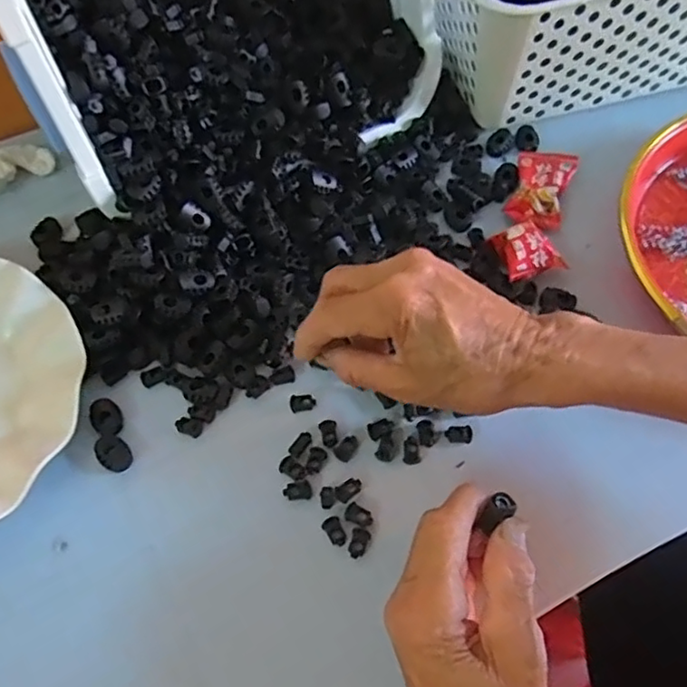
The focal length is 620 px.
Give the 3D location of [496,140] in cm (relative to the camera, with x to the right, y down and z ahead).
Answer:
(11.3, -14.9, 45.6)

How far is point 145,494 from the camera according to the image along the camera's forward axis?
0.35m

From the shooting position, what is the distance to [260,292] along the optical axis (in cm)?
38.6

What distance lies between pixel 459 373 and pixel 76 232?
291 mm

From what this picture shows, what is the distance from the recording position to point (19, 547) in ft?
1.07

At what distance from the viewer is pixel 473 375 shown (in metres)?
0.29

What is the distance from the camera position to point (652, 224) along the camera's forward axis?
0.42 metres

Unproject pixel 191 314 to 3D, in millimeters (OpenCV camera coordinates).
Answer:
(-92, -18, 376)

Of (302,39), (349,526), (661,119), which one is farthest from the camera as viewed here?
(661,119)

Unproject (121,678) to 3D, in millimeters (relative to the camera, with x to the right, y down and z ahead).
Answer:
(-112, 169, 311)

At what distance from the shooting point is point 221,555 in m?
0.34

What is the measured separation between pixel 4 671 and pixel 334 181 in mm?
339

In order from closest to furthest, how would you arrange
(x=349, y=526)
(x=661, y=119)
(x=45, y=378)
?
(x=349, y=526) < (x=45, y=378) < (x=661, y=119)

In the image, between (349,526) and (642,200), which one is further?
(642,200)

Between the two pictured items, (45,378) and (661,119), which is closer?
(45,378)

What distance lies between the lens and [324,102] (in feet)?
1.36

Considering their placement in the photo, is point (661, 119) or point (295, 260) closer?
point (295, 260)

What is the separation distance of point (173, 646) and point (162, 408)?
128mm

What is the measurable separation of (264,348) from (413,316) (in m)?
0.13

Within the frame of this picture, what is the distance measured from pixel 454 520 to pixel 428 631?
47mm

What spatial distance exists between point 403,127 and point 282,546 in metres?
0.30

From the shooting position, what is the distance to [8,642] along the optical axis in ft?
1.00

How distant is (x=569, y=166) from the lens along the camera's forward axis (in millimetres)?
432
